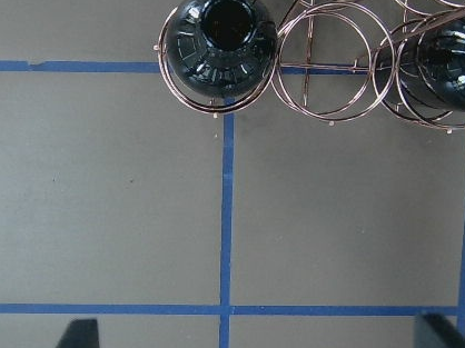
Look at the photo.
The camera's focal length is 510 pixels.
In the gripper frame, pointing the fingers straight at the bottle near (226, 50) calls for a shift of 1 cm to the left and 9 cm up.
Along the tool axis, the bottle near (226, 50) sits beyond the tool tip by 8 cm.
